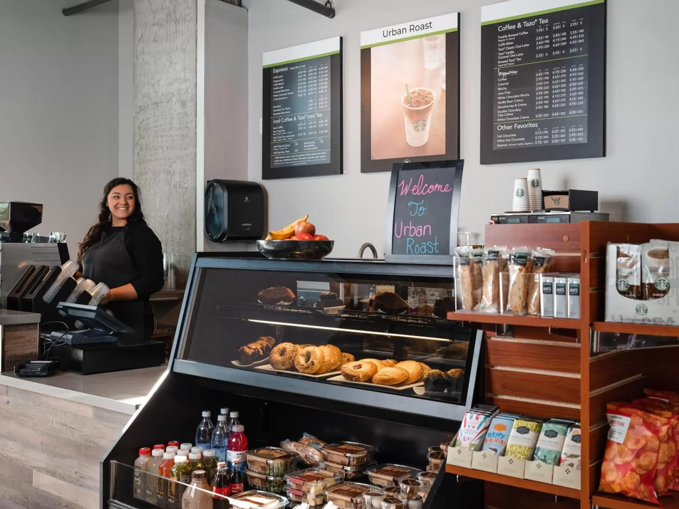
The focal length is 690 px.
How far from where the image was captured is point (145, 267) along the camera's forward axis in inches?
167

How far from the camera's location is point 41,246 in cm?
396

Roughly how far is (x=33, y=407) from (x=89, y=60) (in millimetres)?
4328

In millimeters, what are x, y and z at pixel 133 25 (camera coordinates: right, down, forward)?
(-1844, -2048, 6175)

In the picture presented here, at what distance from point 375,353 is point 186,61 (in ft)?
13.0

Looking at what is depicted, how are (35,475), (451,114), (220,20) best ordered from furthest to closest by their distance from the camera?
(220,20) > (451,114) > (35,475)

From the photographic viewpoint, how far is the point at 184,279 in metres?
5.55

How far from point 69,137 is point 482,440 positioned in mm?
5539

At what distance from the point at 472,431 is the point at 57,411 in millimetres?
1835

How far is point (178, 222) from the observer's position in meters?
5.62

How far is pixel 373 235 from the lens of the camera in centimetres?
493

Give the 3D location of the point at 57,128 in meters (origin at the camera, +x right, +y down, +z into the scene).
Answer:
(-2.53, -1.13, 6.19)

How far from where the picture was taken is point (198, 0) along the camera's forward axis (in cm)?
535

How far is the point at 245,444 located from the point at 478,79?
2.90m

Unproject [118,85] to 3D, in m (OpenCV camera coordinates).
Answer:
(-2.12, -1.62, 6.61)

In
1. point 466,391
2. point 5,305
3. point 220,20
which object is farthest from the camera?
point 220,20

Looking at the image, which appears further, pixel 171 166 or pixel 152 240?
pixel 171 166

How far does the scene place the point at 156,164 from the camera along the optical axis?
19.0 ft

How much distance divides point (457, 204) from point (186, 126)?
3.75 m

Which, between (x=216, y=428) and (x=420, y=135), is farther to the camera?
(x=420, y=135)

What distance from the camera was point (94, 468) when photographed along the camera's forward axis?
2624 mm

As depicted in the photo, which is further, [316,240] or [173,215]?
[173,215]

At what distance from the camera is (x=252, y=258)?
2.49 meters
